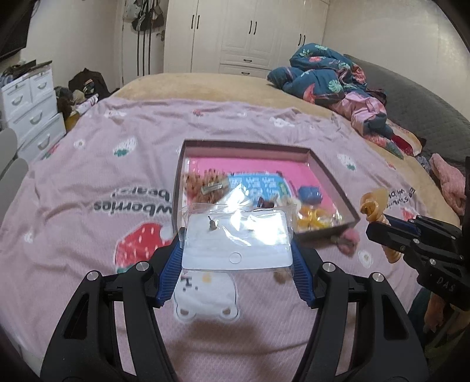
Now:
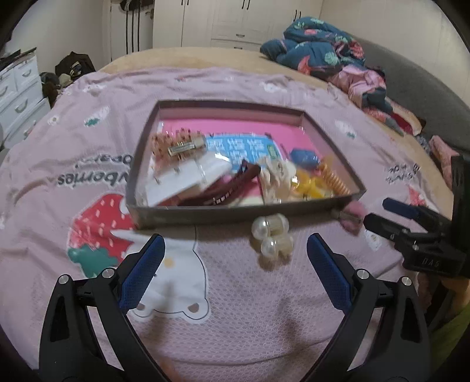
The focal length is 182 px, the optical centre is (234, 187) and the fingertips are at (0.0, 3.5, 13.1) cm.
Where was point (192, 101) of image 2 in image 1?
[214, 141]
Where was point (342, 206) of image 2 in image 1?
[339, 233]
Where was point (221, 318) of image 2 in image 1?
[247, 318]
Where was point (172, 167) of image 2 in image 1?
[205, 204]
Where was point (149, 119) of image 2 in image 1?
[179, 158]
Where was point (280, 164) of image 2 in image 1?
[288, 201]
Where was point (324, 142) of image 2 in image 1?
[327, 177]
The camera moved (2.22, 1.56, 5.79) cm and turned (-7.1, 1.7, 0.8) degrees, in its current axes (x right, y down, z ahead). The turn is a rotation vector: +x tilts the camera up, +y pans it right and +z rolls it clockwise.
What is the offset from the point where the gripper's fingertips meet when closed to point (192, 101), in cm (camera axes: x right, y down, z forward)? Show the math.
Same point in image 1: (214, 141)
Lens distortion: too large to triangulate
Estimated depth ≈ 29.4 cm
Right of the camera ≈ -7.5 cm
Down from the camera ≈ -15.5 cm
From the fingertips = (right, down, depth) − fingertips = (-7.5, -15.5, 29.4) − (0.0, 3.5, 13.1) = (-7.5, -19.0, 16.3) cm
Between the fingers? no
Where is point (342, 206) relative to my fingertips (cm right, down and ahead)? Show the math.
Same point in image 1: (339, 233)
Lens distortion: too large to triangulate
Estimated depth ≈ 20.9 cm
Right of the camera ≈ 14.2 cm
Down from the camera ≈ 2.5 cm
From the fingertips = (right, down, depth) − fingertips = (14.2, 2.5, 20.9) − (0.0, 3.5, 13.1) = (14.2, -1.0, 7.8) cm
Between the fingers? no
